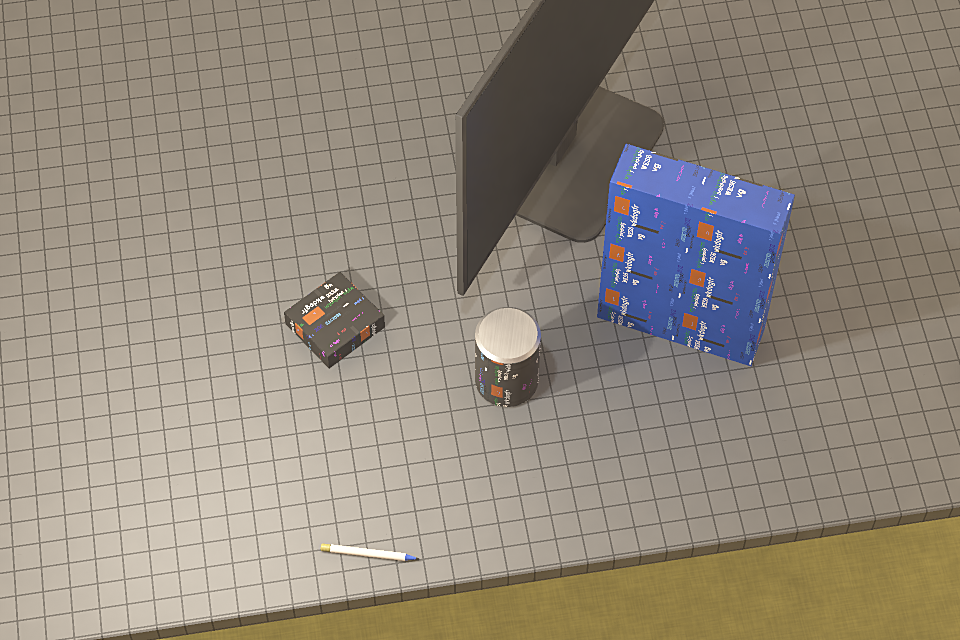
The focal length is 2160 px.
Prompt: What's the spatial distance between the pen at (366, 552) and the can at (507, 356), in feet? No need to be exact.
Response: 1

Prompt: Give me the depth of the can. Use feet. No need to be exact.
Response: 8

Prompt: Looking at this photo, what's the depth of the box at (691, 253), in feet? No need to be exact.
Response: 8

Prompt: Could you tell me whether the can would fit into a gap 0.1 ft wide?
Response: No.

